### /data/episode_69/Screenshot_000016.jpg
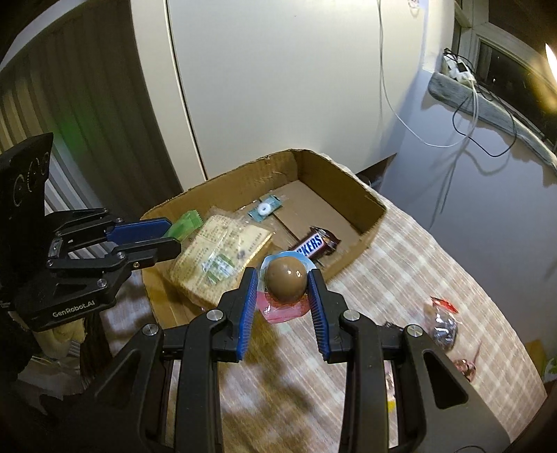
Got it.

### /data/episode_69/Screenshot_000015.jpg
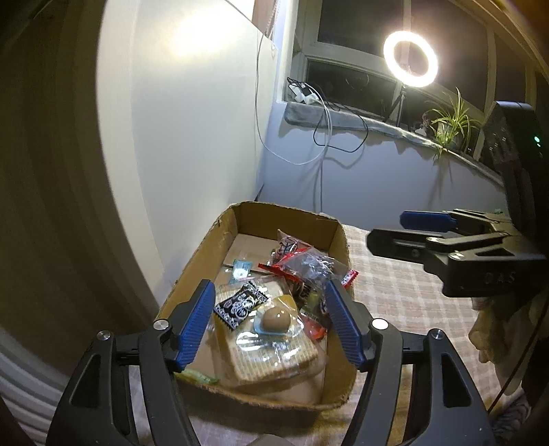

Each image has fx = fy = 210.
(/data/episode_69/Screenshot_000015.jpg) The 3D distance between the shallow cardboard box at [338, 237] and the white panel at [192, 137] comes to 0.24 m.
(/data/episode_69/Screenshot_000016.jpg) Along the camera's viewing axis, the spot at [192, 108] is 0.23 m out.
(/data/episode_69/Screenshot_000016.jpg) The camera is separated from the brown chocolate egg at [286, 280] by 0.11 m.
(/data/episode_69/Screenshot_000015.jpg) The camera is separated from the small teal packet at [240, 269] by 0.28 m.
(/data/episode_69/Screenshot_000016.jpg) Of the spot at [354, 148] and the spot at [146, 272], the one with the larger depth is the spot at [354, 148].
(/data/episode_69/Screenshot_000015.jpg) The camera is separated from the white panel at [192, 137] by 0.24 m.
